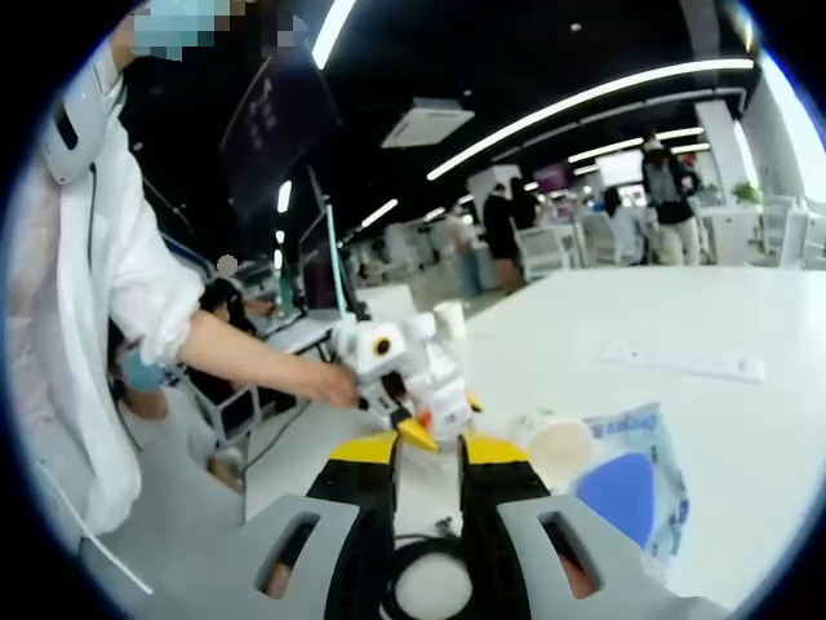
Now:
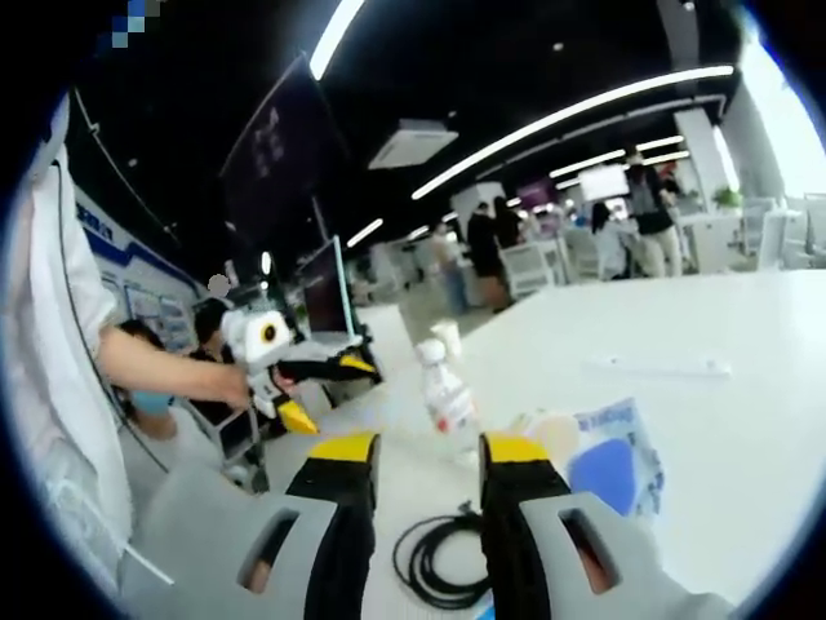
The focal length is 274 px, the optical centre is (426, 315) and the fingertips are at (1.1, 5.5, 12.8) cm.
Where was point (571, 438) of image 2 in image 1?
[582, 447]
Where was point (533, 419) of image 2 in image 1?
[536, 422]
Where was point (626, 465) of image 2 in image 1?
[646, 486]
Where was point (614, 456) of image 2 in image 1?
[633, 474]
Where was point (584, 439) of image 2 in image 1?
[597, 449]
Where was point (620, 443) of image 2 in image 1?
[640, 458]
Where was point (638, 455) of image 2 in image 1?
[660, 474]
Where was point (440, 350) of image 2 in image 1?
[430, 327]
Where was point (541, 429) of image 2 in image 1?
[546, 435]
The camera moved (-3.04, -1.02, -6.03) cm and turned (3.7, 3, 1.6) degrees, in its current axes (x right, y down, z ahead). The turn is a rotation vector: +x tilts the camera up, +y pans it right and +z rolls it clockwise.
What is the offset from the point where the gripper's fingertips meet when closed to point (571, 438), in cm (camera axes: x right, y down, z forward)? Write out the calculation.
Same point in image 1: (582, 447)
Lens distortion: significant, but it mostly cancels in the depth
Corrected for the turn = (582, 447) rotated by (-3.7, -3, -1.6) degrees = (572, 461)
Disparity in y = 461 - 438 = 23 px
Pixels from centre = 461 - 315 = 146 px
Depth = (focal length * move down - pixels from centre * move ahead) / disparity = (274 * (-1.02) - 146 * (-6.03)) / 23 = (-279.48 - (-880.38)) / 23 = 600.9 / 23 = 26.1 cm
Right of the camera ≈ 16.6 cm
Down from the camera ≈ 14.2 cm
From the fingertips = (right, down, depth) - fingertips = (16.6, 14.2, 26.1) - (1.1, 5.5, 12.8) = (15.5, 8.7, 13.3) cm
Between the fingers? no
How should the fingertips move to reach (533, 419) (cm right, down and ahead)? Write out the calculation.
Same point in image 1: (536, 422)
Lens distortion: too large to triangulate
Depth ≈ 27.6 cm
Right of the camera ≈ 12.0 cm
Down from the camera ≈ 11.7 cm
From the fingertips = (right, down, depth) - fingertips = (12.0, 11.7, 27.6) - (1.1, 5.5, 12.8) = (10.9, 6.2, 14.8) cm
Between the fingers? no
